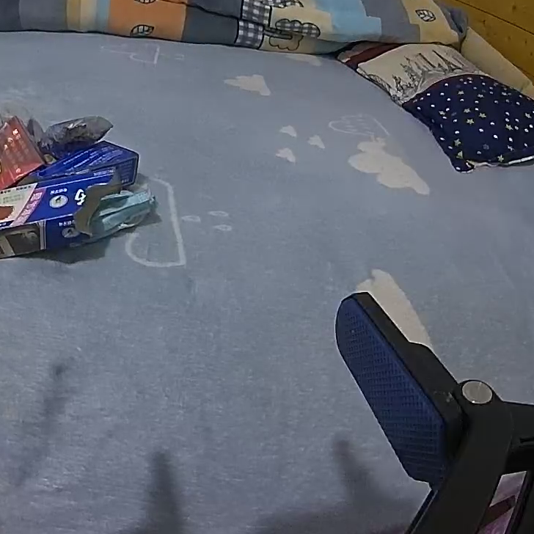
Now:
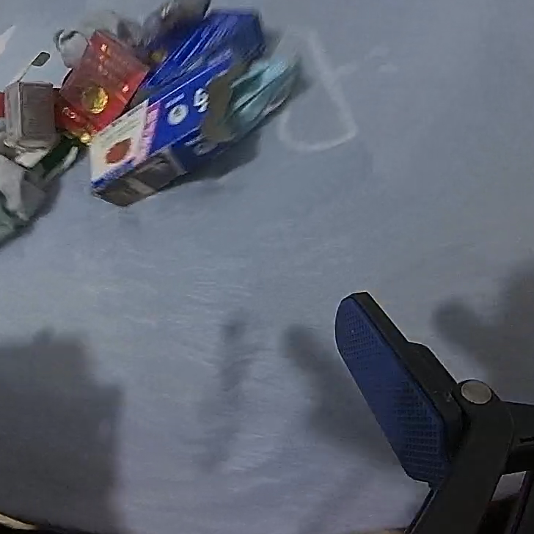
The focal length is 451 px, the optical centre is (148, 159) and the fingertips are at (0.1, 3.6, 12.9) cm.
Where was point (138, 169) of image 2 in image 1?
[13, 230]
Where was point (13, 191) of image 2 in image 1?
out of view
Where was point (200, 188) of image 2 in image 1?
[52, 266]
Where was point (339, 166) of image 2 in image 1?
[166, 281]
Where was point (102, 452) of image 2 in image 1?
out of view
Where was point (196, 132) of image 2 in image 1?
[69, 217]
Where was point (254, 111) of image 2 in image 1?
[113, 223]
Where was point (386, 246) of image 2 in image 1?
[191, 341]
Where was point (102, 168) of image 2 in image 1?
out of view
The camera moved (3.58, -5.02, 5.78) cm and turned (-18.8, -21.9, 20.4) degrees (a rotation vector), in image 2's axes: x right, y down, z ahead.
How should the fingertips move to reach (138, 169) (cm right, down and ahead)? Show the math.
In image 1: (13, 230)
Lens distortion: too large to triangulate
Depth ~ 28.0 cm
Right of the camera = (x - centre x) * depth / focal length = (138 - 148) * 28.0 / 451 = -0.6 cm
Down from the camera = (y - centre y) * depth / focal length = (169 - 159) * 28.0 / 451 = 0.6 cm
From the fingertips = (right, down, depth) - fingertips = (-0.6, 0.6, 28.0) - (0.1, 3.6, 12.9) = (-0.7, -3.0, 15.1) cm
Between the fingers? no
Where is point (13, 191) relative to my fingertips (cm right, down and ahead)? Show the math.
In image 1: out of view, so can't triangulate
Depth ~ 32.1 cm
Right of the camera ~ -10.0 cm
Down from the camera ~ 2.4 cm
From the fingertips = (right, down, depth) - fingertips = (-10.0, 2.4, 32.1) - (0.1, 3.6, 12.9) = (-10.1, -1.2, 19.2) cm
Between the fingers? no
